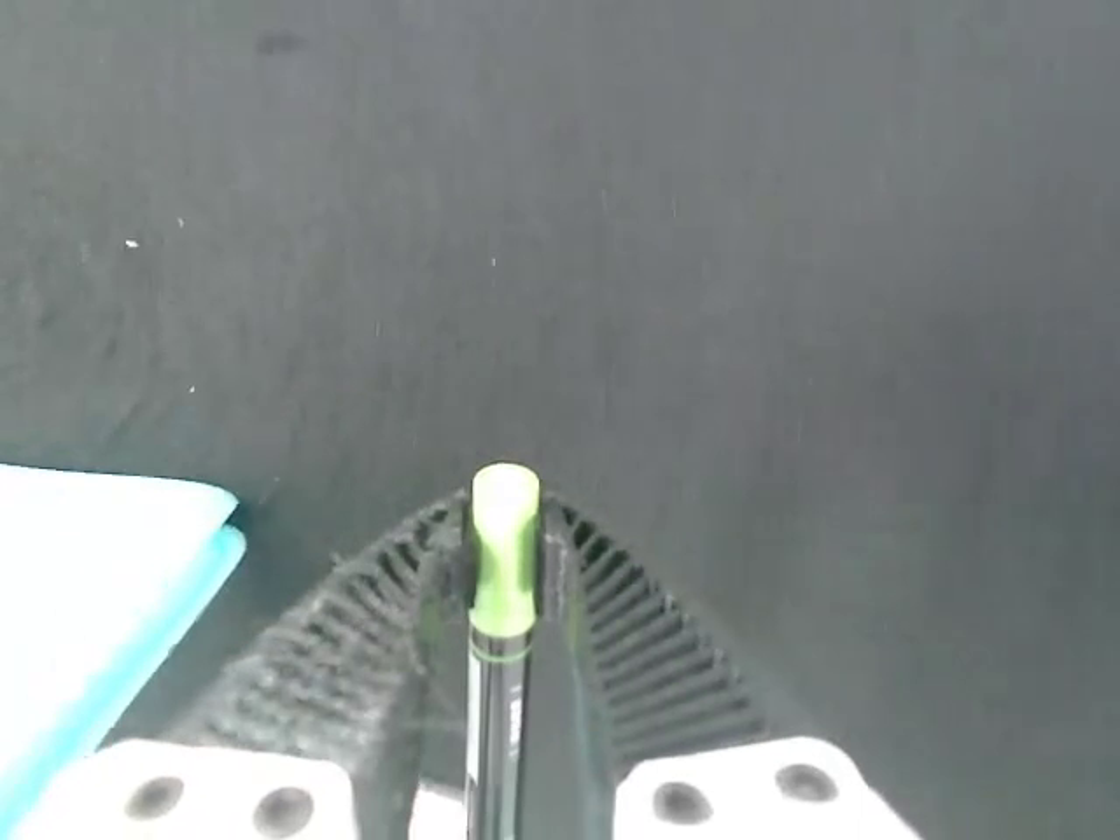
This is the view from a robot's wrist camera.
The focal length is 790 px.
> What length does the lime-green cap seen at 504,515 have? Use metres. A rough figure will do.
I'd say 0.03m.
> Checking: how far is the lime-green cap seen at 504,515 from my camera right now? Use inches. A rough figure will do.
Around 5in.
